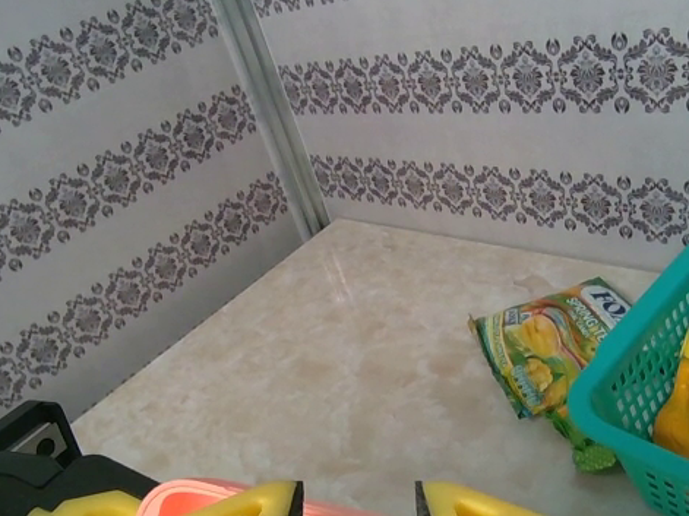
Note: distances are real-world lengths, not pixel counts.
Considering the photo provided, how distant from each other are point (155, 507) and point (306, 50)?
725 mm

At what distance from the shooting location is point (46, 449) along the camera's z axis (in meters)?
0.159

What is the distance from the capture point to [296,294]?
75.3 cm

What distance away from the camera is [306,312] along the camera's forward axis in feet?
2.336

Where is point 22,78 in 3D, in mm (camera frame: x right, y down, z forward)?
(-344, -192, 631)

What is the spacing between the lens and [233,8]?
0.771 meters

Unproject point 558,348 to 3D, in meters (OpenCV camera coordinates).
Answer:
(0.187, 0.080, 0.495)

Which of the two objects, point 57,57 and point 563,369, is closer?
point 563,369

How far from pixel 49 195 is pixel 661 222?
2.153 feet

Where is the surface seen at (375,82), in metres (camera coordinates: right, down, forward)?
(0.037, -0.211, 0.707)

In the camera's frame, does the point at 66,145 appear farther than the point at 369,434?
Yes

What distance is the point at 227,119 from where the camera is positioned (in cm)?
81.3

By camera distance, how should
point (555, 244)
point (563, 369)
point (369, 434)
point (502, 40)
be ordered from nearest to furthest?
1. point (563, 369)
2. point (369, 434)
3. point (502, 40)
4. point (555, 244)

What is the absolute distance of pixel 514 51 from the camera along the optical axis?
562 millimetres

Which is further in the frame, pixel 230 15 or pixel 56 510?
pixel 230 15

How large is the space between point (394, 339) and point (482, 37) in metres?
0.319

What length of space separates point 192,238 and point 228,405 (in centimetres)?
28.4

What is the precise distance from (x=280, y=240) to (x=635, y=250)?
51.7cm

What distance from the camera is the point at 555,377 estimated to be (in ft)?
1.557

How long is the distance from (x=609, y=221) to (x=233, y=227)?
19.91 inches

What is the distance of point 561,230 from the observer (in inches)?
25.00

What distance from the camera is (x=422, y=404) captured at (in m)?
0.522

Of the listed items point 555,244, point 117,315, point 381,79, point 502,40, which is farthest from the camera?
point 117,315
